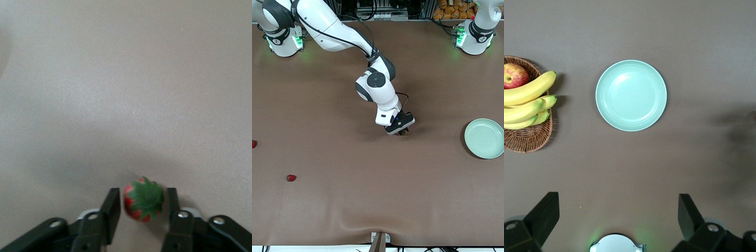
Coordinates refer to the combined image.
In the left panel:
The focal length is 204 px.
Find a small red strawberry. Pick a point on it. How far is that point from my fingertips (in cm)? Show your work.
Where the fingertips would meet: at (143, 200), depth ≈ 16.4 cm
Small red strawberry: at (143, 200), depth ≈ 14.6 cm
Forward = object depth - fingertip depth = 14.6 - 16.4 = -1.8 cm
Right of the fingertips ≈ 0.1 cm
Down from the fingertips ≈ -0.7 cm
Straight-line distance = √(forward² + right² + down²) = √((-1.8)² + 0.1² + (-0.7)²) = 1.9 cm
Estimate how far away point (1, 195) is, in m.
0.205
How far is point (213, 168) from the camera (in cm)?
17.3
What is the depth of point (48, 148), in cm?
20.9
